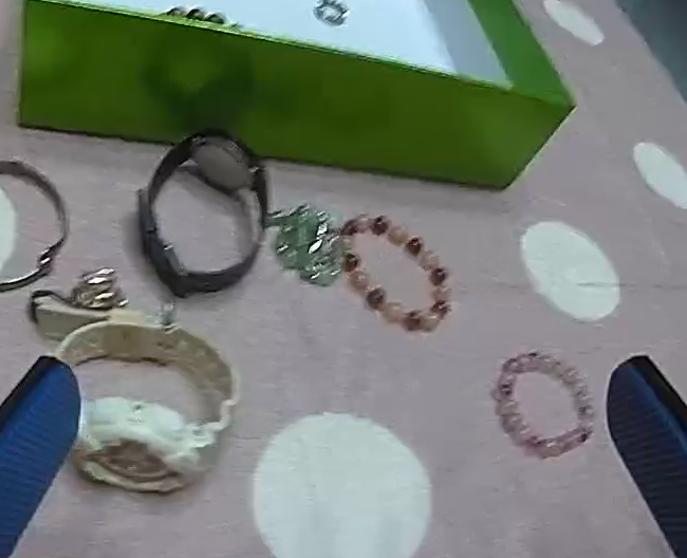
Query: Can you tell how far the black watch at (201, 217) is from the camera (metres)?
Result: 0.285 metres.
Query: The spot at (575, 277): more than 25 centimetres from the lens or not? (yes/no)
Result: Yes.
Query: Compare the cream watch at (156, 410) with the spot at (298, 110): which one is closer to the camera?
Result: The cream watch at (156, 410).
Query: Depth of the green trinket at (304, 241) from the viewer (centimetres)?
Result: 29.1 centimetres.
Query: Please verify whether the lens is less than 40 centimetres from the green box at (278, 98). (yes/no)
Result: Yes.
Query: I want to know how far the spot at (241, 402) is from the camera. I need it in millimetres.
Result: 246 millimetres.
